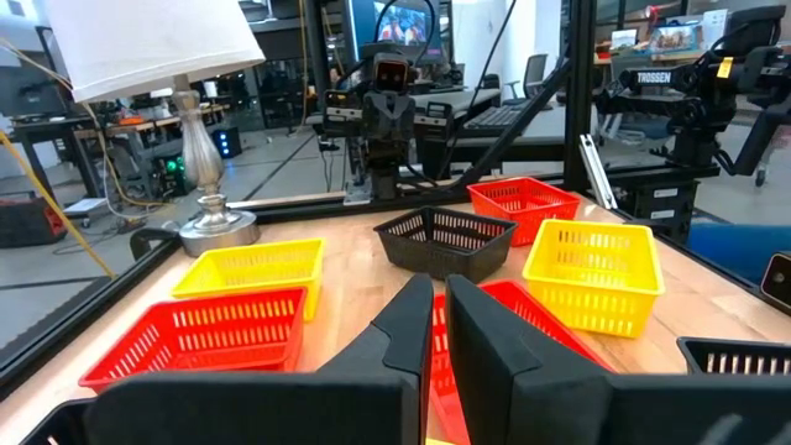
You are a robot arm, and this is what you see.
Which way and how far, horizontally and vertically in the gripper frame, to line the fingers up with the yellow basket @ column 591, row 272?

Right by 210 mm; down by 151 mm

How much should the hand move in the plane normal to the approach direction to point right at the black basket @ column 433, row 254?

Right by 29 mm; down by 136 mm

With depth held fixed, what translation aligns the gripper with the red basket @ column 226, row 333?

Left by 177 mm; down by 172 mm

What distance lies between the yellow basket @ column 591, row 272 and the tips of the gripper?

About 410 mm

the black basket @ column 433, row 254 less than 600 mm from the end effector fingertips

Yes

